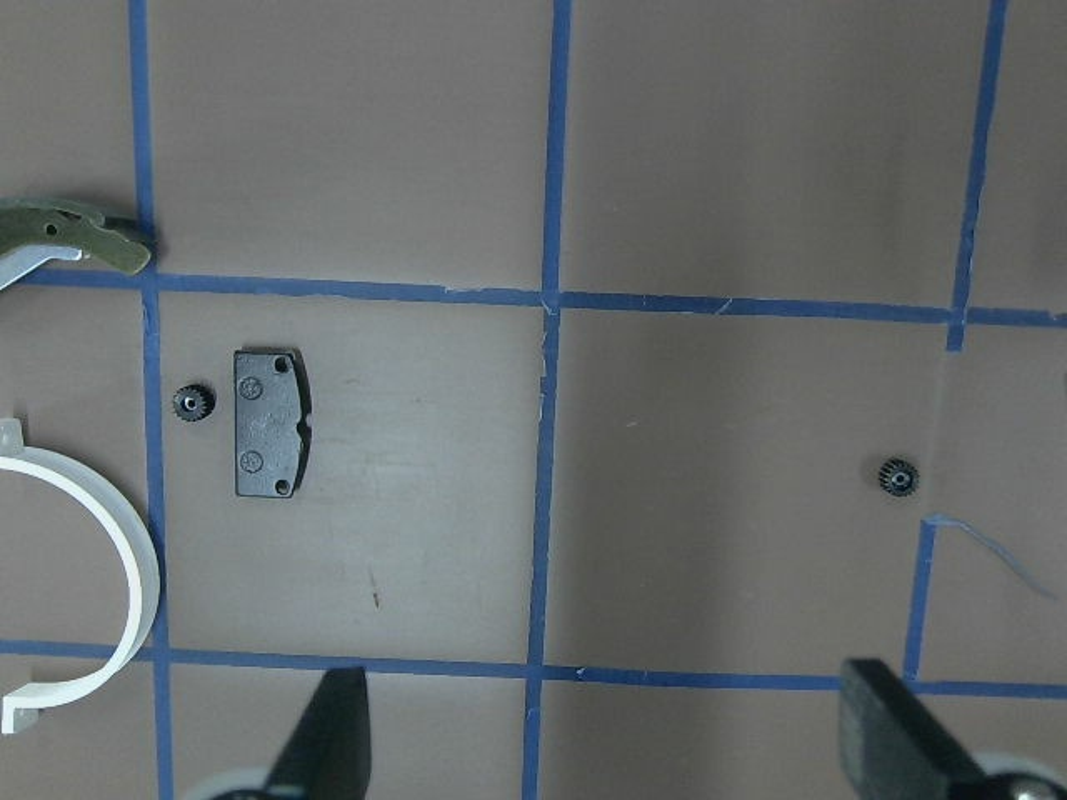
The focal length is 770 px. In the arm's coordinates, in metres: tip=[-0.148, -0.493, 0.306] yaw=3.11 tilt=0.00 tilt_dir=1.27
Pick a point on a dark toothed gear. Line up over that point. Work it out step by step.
Dark toothed gear: at (194, 400)
Where the gripper would land: (562, 436)
Error right in the picture ≈ -0.220 m
Error up in the picture ≈ 0.029 m
Picture right, in the arm's axes = (cos(yaw), sin(yaw)) = (cos(3.11), sin(3.11)) = (-1.000, 0.032)
Picture up, in the arm's axes = (-sin(yaw), cos(yaw)) = (-0.032, -1.000)
Move = error right × picture right + error up × picture up = -0.220 × (-1.000, 0.032) + 0.029 × (-0.032, -1.000) = (0.219, -0.036) m
Goal = tip + move = (-0.148, -0.493) + (0.219, -0.036) = (0.071, -0.529) m
Distance to move = √(0.219² + (-0.036)²) = 0.222 m
Lined up already (within 0.02 m)? 0.222 ≥ 0.02, so no
